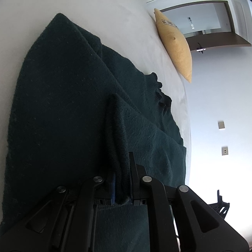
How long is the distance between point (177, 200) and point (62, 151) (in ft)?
0.335

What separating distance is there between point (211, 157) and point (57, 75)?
1752 mm

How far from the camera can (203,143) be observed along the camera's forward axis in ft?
4.520

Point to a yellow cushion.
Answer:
(175, 42)

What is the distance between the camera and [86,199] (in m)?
0.061

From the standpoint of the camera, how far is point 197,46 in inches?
63.22

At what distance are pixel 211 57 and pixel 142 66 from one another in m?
2.255

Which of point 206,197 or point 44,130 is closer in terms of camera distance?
point 44,130

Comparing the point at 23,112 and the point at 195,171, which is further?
the point at 195,171

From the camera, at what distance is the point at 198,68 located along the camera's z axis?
1.636 m

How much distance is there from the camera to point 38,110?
0.274ft

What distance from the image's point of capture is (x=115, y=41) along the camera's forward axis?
195mm

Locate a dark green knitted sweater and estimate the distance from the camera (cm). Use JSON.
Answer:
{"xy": [63, 108], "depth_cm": 10.2}

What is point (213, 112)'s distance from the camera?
1.376m

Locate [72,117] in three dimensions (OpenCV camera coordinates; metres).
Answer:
(-0.052, -0.008, 0.108)

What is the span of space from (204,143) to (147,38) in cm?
153.1

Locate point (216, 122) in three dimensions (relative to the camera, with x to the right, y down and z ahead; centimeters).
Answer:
(127.8, -4.5, 132.3)

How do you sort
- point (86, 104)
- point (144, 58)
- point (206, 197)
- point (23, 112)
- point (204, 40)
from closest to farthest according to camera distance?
point (23, 112)
point (86, 104)
point (144, 58)
point (206, 197)
point (204, 40)

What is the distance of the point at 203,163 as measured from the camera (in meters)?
1.307
